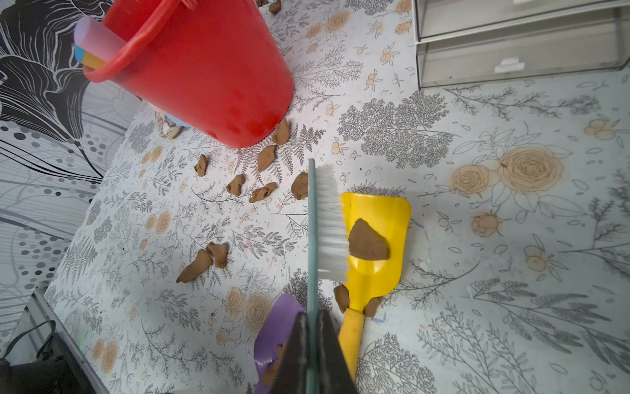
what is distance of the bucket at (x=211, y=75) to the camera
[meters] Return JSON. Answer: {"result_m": 0.236}
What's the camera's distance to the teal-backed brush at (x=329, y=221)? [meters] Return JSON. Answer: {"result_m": 0.116}
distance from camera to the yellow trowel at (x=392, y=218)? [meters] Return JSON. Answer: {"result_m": 0.205}
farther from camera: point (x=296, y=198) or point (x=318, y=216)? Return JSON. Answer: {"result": "point (x=296, y=198)"}
